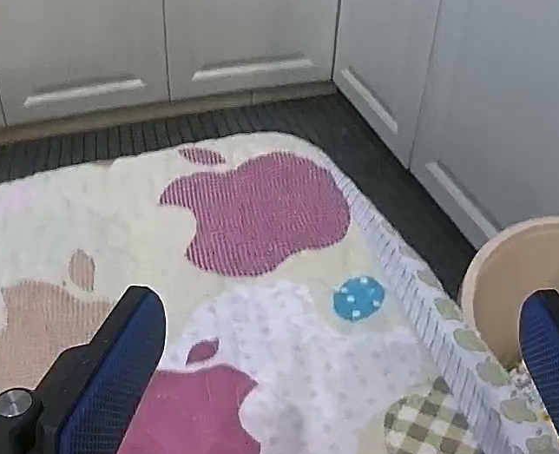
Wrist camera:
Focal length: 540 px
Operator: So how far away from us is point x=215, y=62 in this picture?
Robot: approximately 1370 millimeters
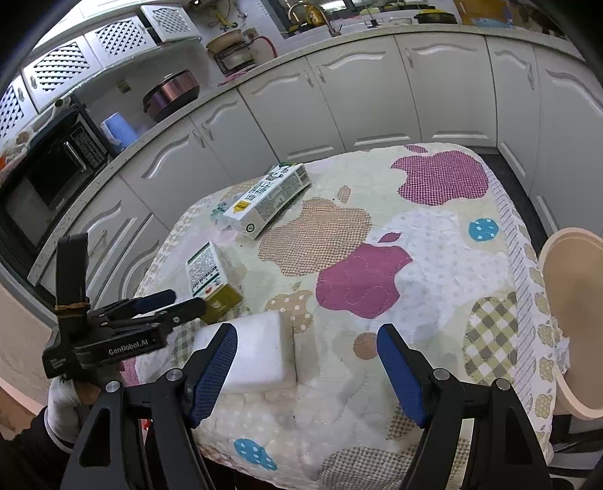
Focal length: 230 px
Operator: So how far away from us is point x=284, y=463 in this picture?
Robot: approximately 127 millimeters
